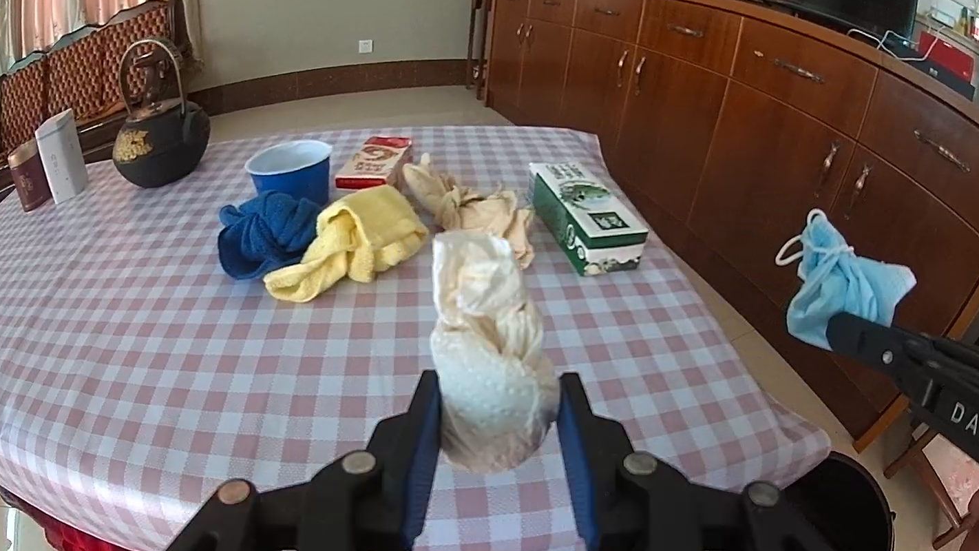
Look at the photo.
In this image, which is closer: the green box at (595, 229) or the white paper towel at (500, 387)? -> The white paper towel
